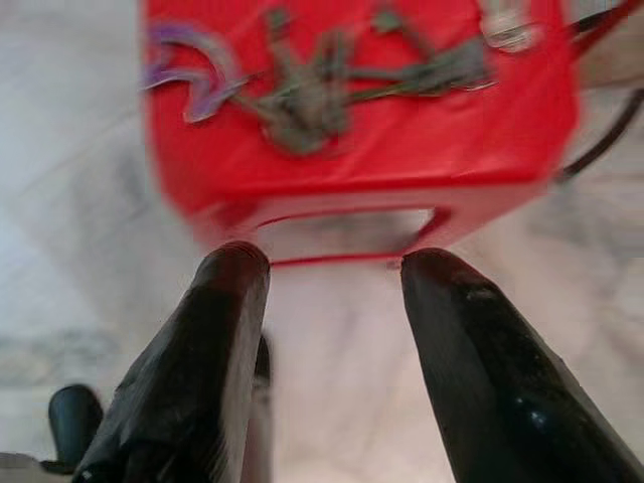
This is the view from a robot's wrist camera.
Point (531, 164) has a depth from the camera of 23.3 centimeters.
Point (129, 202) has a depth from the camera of 64.1 centimeters.
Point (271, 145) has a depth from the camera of 22.0 centimeters.
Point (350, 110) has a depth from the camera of 22.2 centimeters.
